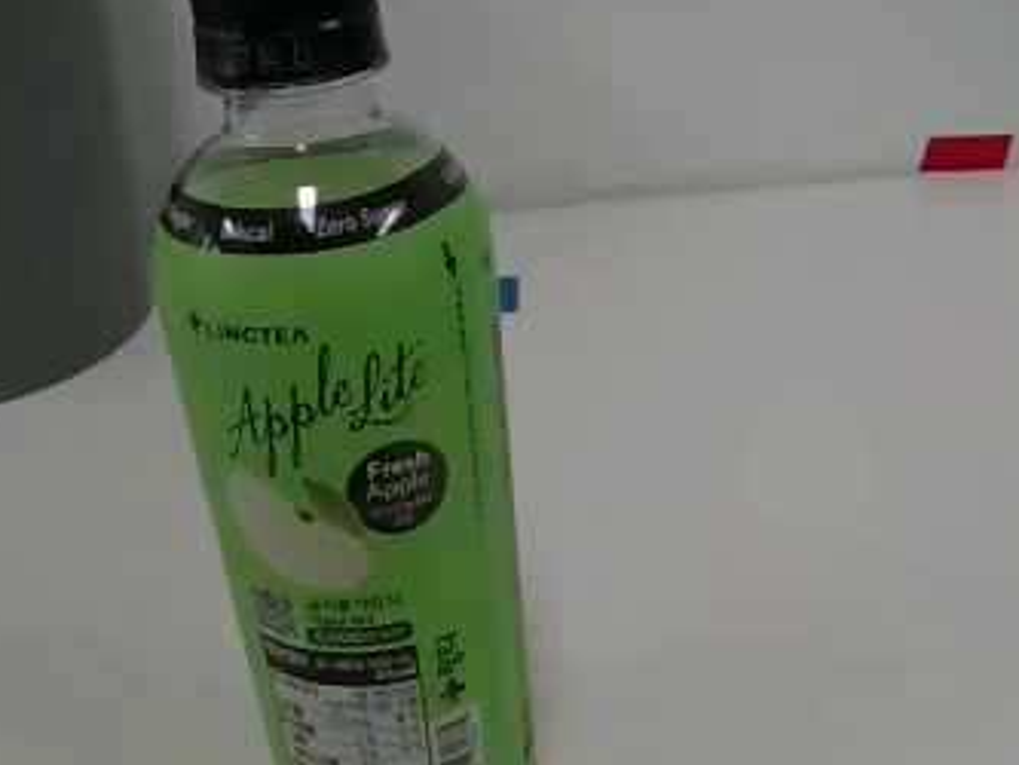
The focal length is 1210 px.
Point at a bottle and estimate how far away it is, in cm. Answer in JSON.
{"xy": [350, 442], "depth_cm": 20.6}
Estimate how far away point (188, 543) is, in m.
0.405
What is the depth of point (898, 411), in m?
0.434
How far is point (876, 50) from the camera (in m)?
0.585
